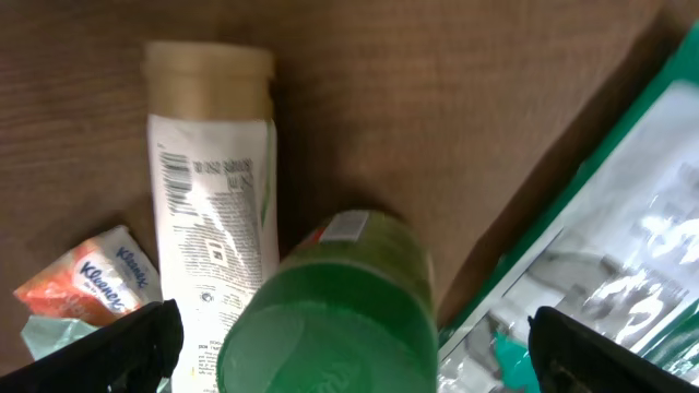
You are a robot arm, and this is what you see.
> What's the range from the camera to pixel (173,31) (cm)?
17.0 cm
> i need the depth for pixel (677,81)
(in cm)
12.2 cm
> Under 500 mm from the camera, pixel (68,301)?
yep
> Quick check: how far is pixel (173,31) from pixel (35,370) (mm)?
158 mm
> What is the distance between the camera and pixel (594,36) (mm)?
137 mm
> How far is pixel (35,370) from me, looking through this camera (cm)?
6.1 cm
